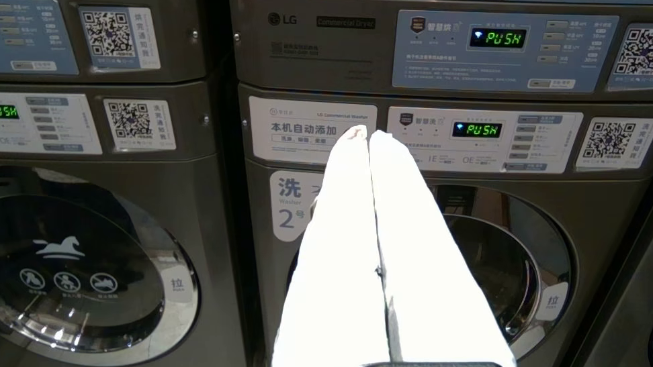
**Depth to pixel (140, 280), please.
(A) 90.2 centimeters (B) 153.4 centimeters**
(A) 90.2 centimeters

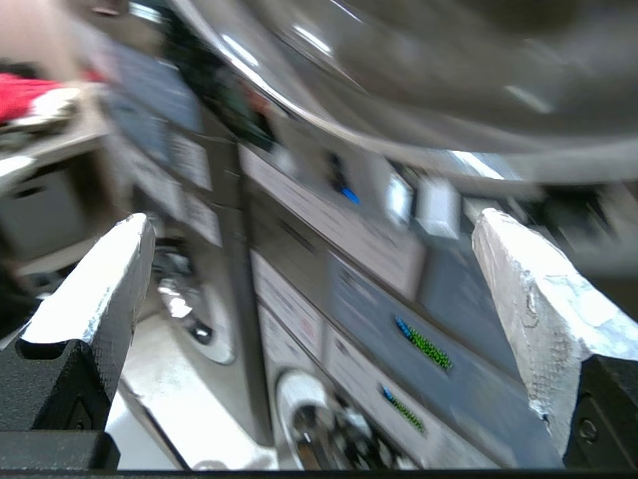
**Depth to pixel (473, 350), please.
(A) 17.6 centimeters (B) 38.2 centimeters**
(B) 38.2 centimeters

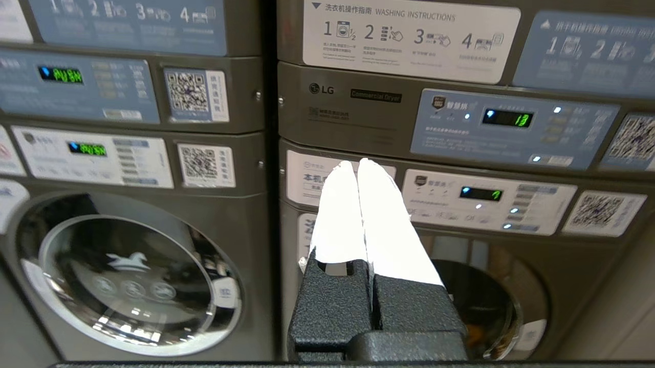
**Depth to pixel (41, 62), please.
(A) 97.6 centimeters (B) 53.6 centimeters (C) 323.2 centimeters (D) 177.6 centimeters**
(B) 53.6 centimeters

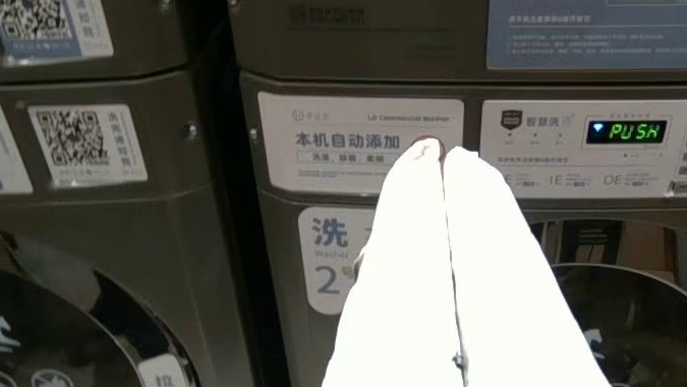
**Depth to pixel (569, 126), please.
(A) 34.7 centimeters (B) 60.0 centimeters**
(B) 60.0 centimeters

